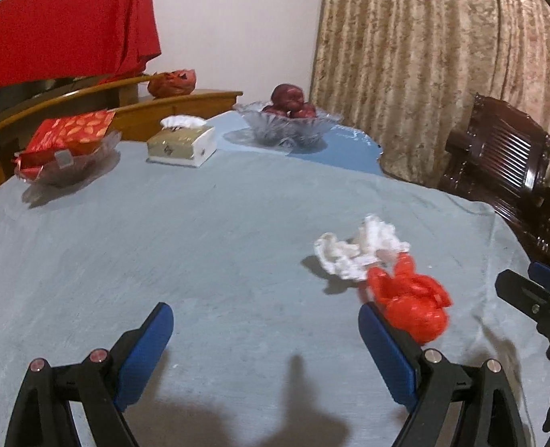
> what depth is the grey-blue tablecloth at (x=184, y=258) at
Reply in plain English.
Relative to the camera, the grey-blue tablecloth at (x=184, y=258) sits at a depth of 23.3 cm.
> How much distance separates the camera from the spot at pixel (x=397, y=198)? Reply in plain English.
The estimated depth of the spot at pixel (x=397, y=198) from the camera is 36.5 cm.
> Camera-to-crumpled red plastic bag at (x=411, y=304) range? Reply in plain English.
The distance from the camera to the crumpled red plastic bag at (x=411, y=304) is 16.2 cm.
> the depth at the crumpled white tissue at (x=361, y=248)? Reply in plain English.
The crumpled white tissue at (x=361, y=248) appears at a camera distance of 22.9 cm.
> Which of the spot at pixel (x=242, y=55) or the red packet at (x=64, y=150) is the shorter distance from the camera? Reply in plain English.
Between the spot at pixel (x=242, y=55) and the red packet at (x=64, y=150), the one closer to the camera is the red packet at (x=64, y=150).
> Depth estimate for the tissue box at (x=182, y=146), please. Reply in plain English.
The camera sees the tissue box at (x=182, y=146) at a depth of 40.9 cm.
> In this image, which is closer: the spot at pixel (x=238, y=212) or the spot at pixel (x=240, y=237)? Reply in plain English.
The nearer to the camera, of the spot at pixel (x=238, y=212) and the spot at pixel (x=240, y=237), is the spot at pixel (x=240, y=237).
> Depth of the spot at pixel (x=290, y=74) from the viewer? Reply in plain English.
The spot at pixel (x=290, y=74) lies at roughly 201.1 cm from the camera.
